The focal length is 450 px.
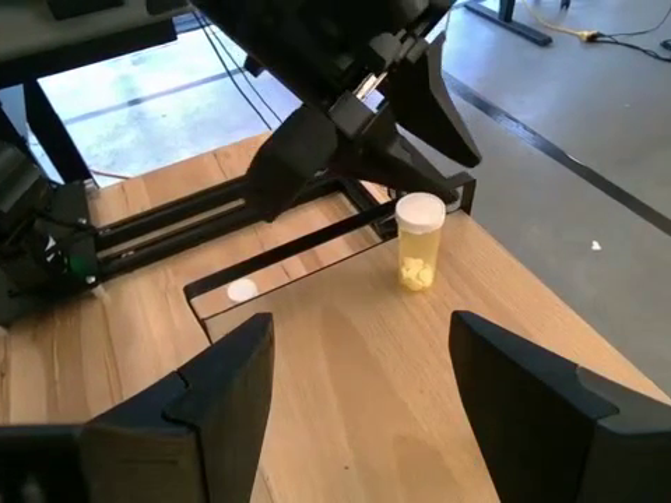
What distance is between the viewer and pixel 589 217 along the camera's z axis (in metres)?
1.68

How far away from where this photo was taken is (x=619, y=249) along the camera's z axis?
156.7cm

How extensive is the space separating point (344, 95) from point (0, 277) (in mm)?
474

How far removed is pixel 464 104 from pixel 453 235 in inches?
83.98

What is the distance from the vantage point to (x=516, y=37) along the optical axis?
267.4 centimetres

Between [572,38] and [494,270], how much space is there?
2.91m

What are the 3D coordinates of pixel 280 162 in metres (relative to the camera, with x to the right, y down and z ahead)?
(-0.026, -0.042, 0.214)

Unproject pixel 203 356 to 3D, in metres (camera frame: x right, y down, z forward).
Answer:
(-0.023, 0.019, 0.079)

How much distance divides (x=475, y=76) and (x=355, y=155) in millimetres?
2444

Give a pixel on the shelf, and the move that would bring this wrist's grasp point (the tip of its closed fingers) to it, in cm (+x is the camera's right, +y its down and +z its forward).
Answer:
[387, 336], offset (2.2, 3.1, 15.5)

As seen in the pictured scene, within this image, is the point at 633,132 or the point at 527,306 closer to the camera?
the point at 527,306

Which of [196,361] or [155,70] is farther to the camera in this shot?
[155,70]

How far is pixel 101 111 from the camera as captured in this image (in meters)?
2.49

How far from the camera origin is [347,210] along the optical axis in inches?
22.00

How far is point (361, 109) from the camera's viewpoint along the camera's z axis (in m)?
0.23

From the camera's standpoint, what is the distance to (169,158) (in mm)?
2133

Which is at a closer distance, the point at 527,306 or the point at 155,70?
the point at 527,306

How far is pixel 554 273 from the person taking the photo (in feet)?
4.98

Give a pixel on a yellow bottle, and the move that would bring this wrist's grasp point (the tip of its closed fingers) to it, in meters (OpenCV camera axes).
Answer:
[418, 241], offset (0.037, -0.024, 0.137)
